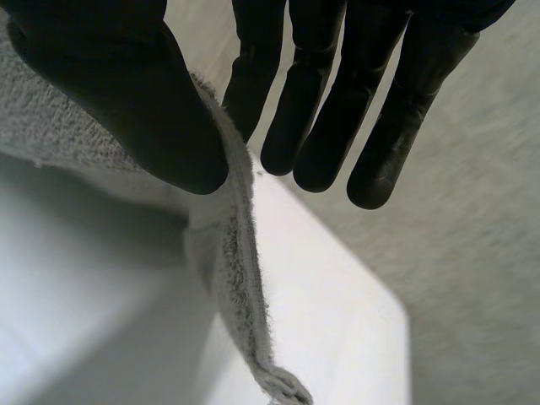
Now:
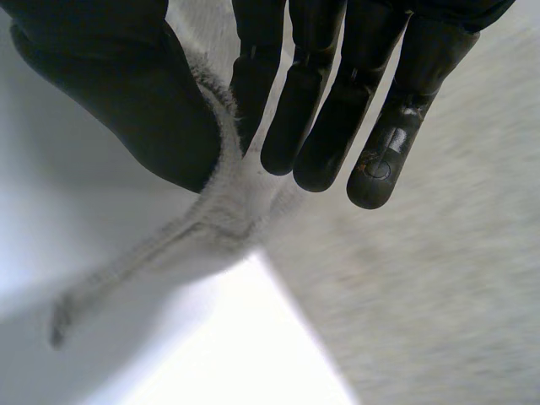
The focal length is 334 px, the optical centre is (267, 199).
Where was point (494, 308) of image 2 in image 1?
[499, 183]
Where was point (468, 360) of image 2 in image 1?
[484, 234]
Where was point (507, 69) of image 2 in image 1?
out of view
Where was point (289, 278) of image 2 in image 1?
[316, 200]
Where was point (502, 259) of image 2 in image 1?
[499, 138]
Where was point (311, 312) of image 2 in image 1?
[341, 224]
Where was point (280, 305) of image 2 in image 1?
[312, 222]
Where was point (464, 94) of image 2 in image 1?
out of view
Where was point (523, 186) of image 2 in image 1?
[509, 66]
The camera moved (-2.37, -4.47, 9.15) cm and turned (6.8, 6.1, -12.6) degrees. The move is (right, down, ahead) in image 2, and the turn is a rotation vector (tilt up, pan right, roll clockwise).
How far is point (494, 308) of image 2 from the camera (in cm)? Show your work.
Match in image 1: (499, 183)
Lens distortion: small
Corrected for the turn = (499, 183) rotated by (-6.8, -6.1, 12.6) degrees = (446, 267)
Parallax in x = 446 - 494 = -48 px
Pixels from centre = 446 - 267 = 179 px
Depth = (focal length · move right - pixels from centre · move ahead) / parallax = (334 · (-2.37) - 179 · 9.15) / (-48) = (-791.58 - 1637.85) / (-48) = -2429.43 / (-48) = 50.6 cm
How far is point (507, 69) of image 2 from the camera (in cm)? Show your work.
Match in image 1: out of view, so can't triangulate
Depth by eye ≈ 48.3 cm
